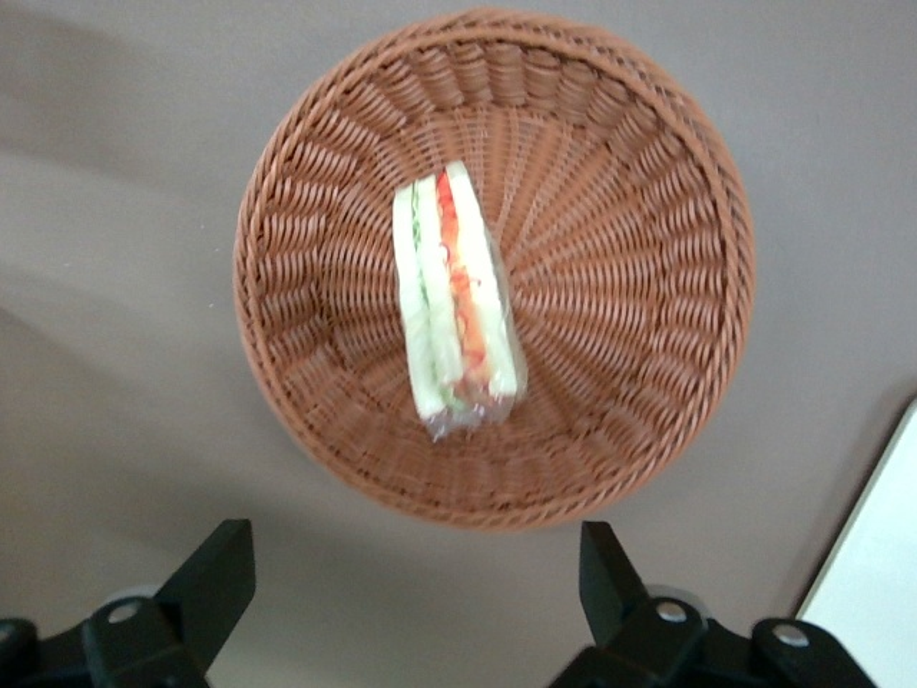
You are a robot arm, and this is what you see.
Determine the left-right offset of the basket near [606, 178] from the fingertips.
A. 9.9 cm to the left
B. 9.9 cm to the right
B
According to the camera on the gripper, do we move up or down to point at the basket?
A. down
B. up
B
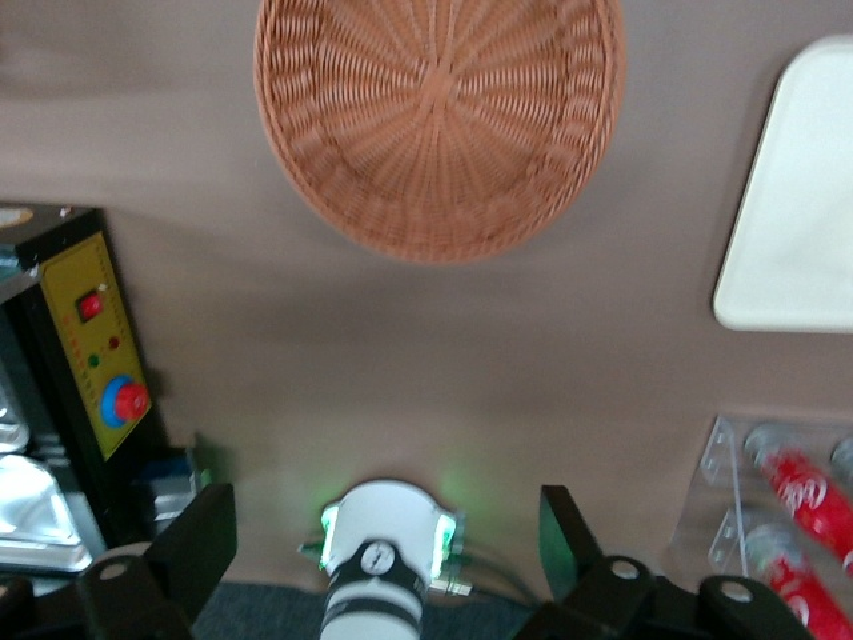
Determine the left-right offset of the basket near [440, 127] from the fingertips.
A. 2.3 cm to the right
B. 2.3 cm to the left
A
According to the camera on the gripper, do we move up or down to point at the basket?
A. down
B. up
B
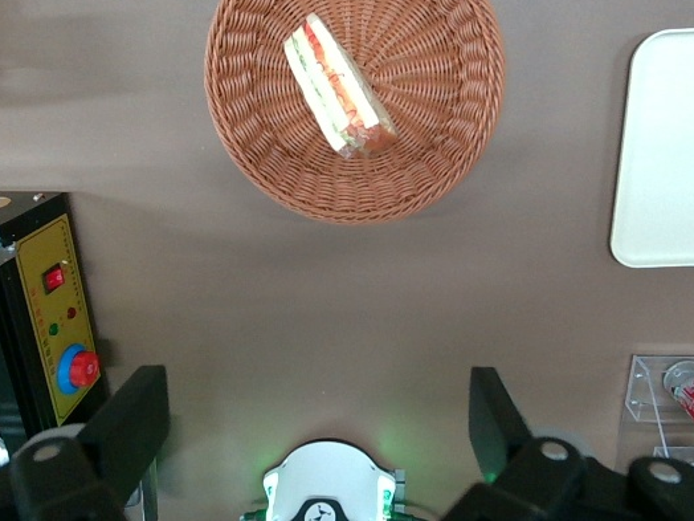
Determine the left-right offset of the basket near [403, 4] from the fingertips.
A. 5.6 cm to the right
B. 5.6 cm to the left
A
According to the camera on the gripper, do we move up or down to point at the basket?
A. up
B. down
A
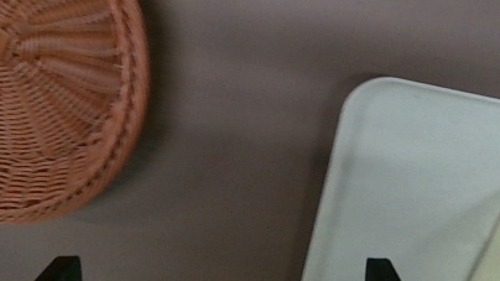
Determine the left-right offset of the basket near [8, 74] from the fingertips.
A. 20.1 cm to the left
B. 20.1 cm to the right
A
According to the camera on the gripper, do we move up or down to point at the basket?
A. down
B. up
B
